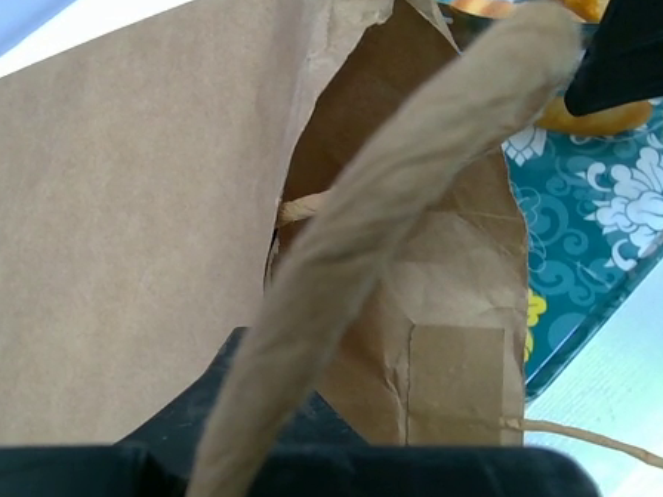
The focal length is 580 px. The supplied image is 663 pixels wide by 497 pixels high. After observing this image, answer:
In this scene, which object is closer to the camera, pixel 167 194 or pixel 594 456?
pixel 167 194

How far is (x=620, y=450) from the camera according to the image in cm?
31.5

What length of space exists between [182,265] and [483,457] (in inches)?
5.57

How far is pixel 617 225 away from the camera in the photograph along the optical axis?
36.1cm

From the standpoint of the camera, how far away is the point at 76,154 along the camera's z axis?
20.4 cm

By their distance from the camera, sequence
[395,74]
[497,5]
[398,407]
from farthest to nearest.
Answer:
[497,5] > [398,407] > [395,74]

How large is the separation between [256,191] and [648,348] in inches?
10.87

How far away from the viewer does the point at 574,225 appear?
0.363 meters

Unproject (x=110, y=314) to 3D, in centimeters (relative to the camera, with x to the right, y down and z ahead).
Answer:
(-6.9, 2.0, 17.4)

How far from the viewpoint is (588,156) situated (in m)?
0.379

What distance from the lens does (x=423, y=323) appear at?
0.827ft

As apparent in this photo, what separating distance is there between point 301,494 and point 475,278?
0.736 feet

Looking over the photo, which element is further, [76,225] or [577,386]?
[577,386]

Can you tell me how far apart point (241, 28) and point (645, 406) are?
28.9 cm

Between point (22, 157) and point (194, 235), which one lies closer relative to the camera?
point (194, 235)

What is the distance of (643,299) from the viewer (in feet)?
1.131

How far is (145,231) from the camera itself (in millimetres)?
179

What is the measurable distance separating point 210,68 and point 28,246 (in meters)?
0.093

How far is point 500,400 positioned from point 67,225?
7.27 inches

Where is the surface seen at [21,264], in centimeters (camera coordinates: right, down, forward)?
(-11.2, 0.6, 20.1)

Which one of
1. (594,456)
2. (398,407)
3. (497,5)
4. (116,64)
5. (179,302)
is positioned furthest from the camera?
(497,5)

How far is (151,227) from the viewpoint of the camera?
7.01 inches

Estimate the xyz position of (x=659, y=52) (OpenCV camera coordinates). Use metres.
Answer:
(0.136, -0.081, 0.255)
